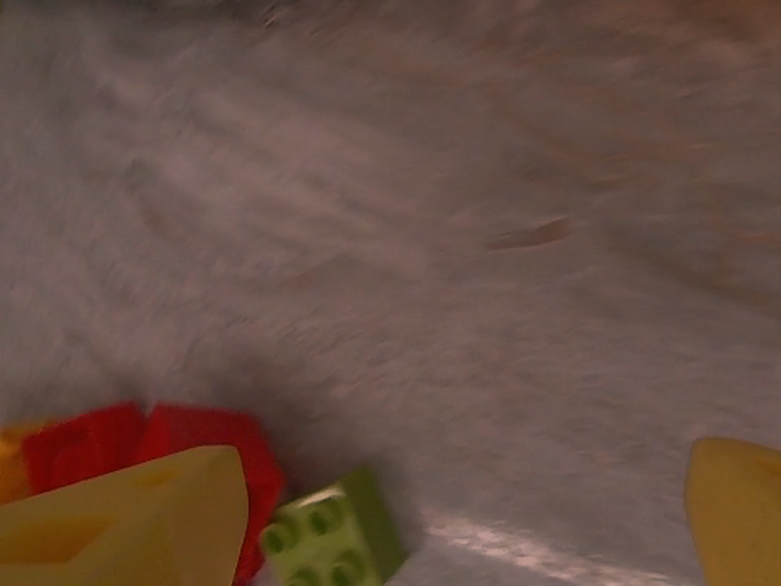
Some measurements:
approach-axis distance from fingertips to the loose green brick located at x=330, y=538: 0.057 m.
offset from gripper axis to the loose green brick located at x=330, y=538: Left: 0.038 m and down: 0.085 m.
